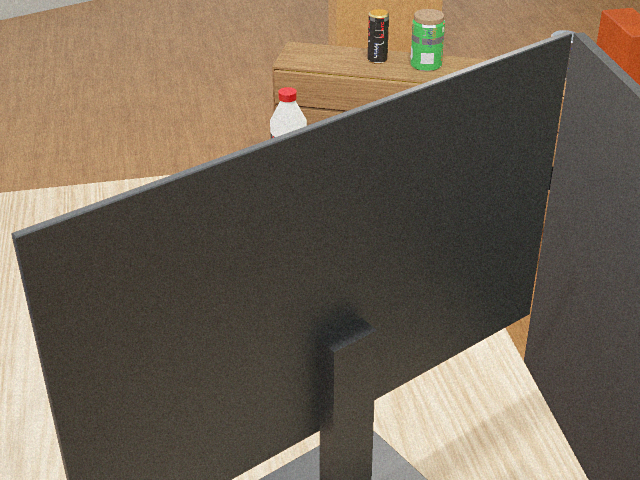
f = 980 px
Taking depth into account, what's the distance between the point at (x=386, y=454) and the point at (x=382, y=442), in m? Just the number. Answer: 0.02
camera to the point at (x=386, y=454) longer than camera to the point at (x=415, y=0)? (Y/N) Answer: N
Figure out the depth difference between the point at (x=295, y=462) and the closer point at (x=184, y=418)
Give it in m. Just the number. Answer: 0.29
